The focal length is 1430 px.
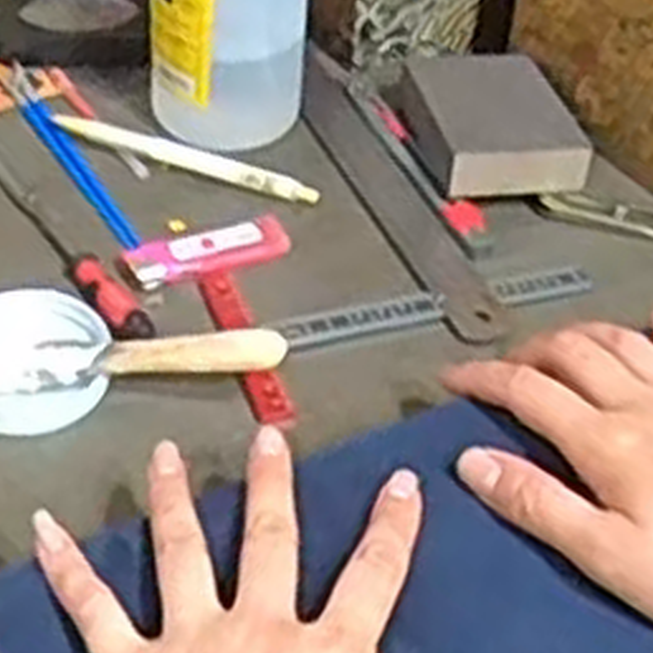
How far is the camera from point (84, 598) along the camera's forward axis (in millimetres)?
464

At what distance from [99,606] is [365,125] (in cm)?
34.3

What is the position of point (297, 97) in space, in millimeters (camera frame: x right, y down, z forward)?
(-15, -117, 727)

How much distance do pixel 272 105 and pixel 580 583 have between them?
32.2 cm

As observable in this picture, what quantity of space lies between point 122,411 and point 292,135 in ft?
0.62

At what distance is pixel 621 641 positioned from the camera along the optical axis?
48.2cm

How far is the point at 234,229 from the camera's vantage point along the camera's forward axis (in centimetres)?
65.9

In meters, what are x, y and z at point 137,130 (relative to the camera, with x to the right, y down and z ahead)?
(-0.096, -0.100, 0.718)

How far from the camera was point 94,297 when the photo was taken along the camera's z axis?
62.1 centimetres

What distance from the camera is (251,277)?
2.130ft

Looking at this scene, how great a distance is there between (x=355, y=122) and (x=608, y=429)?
271 millimetres

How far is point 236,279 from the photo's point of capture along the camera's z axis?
64.6 cm

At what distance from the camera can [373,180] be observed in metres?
0.70

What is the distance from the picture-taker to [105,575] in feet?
1.56

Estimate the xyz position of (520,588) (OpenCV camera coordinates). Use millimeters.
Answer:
(63, 86, 496)

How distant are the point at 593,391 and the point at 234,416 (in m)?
0.14

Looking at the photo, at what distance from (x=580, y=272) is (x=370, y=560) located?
0.23 m

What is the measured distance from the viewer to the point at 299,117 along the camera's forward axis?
730 millimetres
